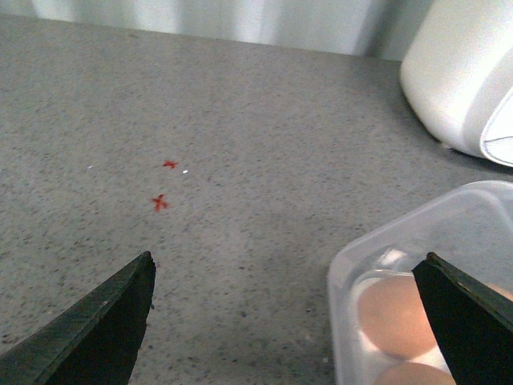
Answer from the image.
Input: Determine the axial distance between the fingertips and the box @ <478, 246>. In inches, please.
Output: 5.3
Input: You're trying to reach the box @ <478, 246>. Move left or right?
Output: right
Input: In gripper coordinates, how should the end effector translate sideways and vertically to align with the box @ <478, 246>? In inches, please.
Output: right by 7.1 and down by 4.0
